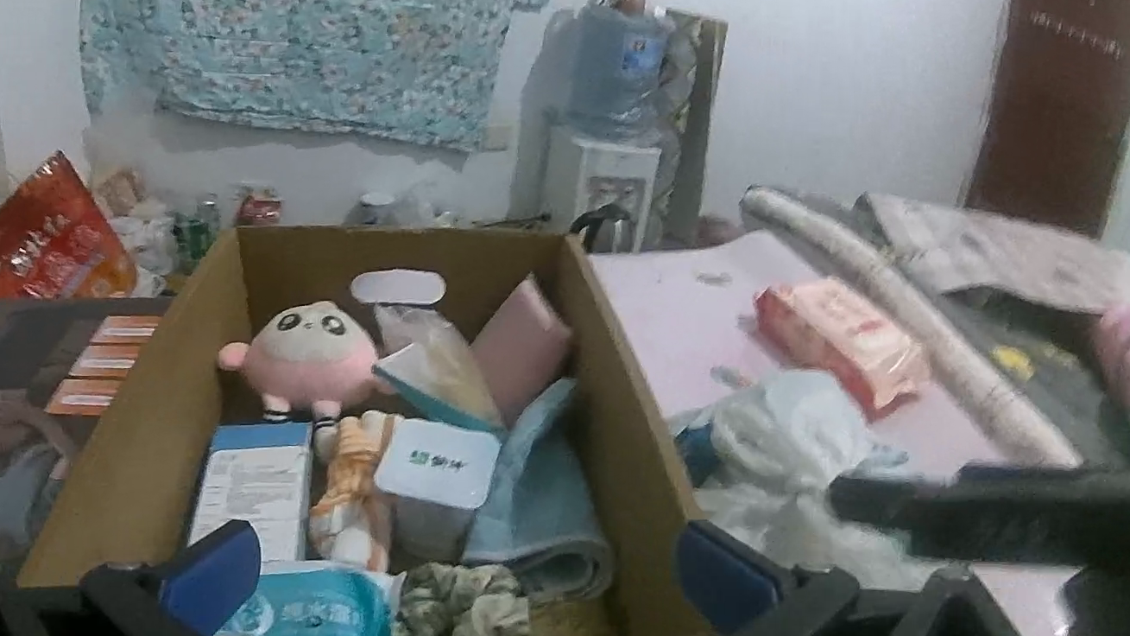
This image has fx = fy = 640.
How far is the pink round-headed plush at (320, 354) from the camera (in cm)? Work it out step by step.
Physical span ~ 8.3 cm
Endpoints: (261, 395), (362, 327)
Span in pixels = sqrt((362 - 261)**2 + (395 - 327)**2) = 122 px
Distance from the camera = focal length * physical span / span in pixels = 640 * 8.3 / 122 = 43.5 cm
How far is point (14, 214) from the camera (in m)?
1.088
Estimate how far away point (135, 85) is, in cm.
153.9
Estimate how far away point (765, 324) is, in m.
0.595
